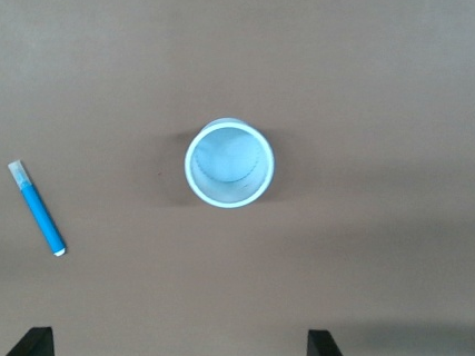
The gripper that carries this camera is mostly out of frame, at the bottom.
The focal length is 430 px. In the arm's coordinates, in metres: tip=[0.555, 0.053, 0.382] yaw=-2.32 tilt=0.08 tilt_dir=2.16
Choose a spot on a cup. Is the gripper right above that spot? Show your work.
Cup: at (229, 162)
Going straight down, the gripper lands at: (207, 173)
Offset right in the image ≈ 0.027 m
Offset up in the image ≈ 0.011 m
Image right, in the arm's axes = (cos(yaw), sin(yaw)) = (cos(-2.32), sin(-2.32)) = (-0.681, -0.732)
Image up, in the arm's axes = (-sin(yaw), cos(yaw)) = (0.732, -0.681)
Move = offset right × image right + offset up × image up = 0.027 × (-0.681, -0.732) + 0.011 × (0.732, -0.681) = (-0.010, -0.027) m
New position = tip + move = (0.555, 0.053) + (-0.010, -0.027) = (0.545, 0.026) m
Distance to move = √((-0.010)² + (-0.027)²) = 0.029 m
Lined up (within 0.02 m)? 0.029 ≥ 0.02, so no
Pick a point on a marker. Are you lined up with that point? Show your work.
Marker: at (29, 193)
Going straight down, the gripper lands at: (207, 173)
Offset right in the image ≈ -0.227 m
Offset up in the image ≈ -0.026 m
Image right, in the arm's axes = (cos(yaw), sin(yaw)) = (cos(-2.32), sin(-2.32)) = (-0.681, -0.732)
Image up, in the arm's axes = (-sin(yaw), cos(yaw)) = (0.732, -0.681)
Move = offset right × image right + offset up × image up = -0.227 × (-0.681, -0.732) + (-0.026) × (0.732, -0.681) = (0.136, 0.184) m
New position = tip + move = (0.555, 0.053) + (0.136, 0.184) = (0.691, 0.237) m
Distance to move = √(0.136² + 0.184²) = 0.229 m
Lined up (within 0.02 m)? 0.229 ≥ 0.02, so no
